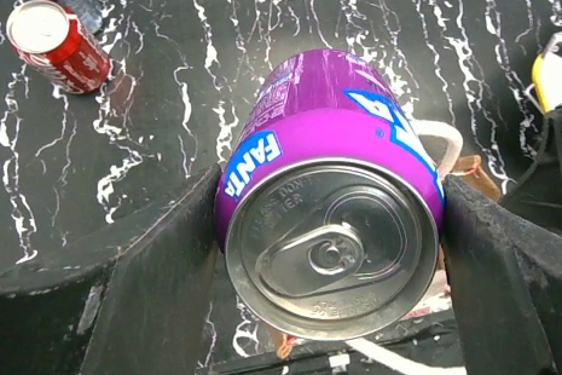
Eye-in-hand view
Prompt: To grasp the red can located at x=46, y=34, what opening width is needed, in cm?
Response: 6.0 cm

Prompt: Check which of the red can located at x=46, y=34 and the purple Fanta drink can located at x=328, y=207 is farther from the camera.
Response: the red can

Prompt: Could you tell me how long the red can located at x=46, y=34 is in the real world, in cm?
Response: 11.5 cm

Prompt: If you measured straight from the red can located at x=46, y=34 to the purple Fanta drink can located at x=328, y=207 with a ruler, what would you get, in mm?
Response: 429 mm

